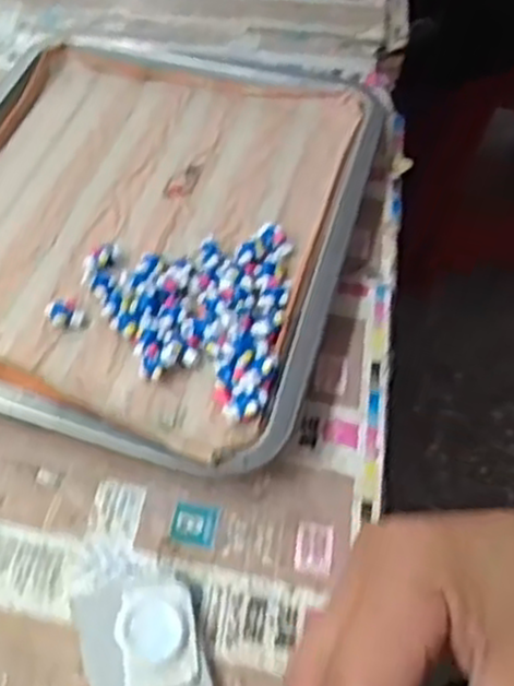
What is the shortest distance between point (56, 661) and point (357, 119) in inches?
14.66

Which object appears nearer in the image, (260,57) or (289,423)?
(289,423)

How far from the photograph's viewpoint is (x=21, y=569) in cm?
37.7

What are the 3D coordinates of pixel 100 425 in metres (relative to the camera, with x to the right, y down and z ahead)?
(-0.076, 0.039, 0.397)

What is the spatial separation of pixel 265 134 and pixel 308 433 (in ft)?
0.74

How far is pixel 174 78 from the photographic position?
1.889ft

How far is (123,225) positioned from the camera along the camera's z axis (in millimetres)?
502

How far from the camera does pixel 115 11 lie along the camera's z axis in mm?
594

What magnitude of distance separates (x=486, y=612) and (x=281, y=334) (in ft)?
0.71

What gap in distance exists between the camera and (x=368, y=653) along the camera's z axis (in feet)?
0.79

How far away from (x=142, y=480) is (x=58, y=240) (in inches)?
6.64

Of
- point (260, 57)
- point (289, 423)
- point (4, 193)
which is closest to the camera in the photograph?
point (289, 423)

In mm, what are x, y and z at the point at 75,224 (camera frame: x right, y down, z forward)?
(-115, -75, 503)

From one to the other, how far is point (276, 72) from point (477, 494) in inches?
32.85

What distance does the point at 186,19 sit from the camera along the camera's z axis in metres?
0.59

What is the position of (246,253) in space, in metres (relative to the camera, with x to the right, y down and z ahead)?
(-0.008, -0.053, 0.479)

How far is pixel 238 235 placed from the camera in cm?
50.3

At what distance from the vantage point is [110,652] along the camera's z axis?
13.69 inches

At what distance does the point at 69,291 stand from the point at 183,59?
0.21 metres

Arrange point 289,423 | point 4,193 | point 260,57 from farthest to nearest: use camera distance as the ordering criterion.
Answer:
point 260,57
point 4,193
point 289,423

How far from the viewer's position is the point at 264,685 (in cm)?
35.9

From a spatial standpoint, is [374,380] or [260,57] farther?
[260,57]
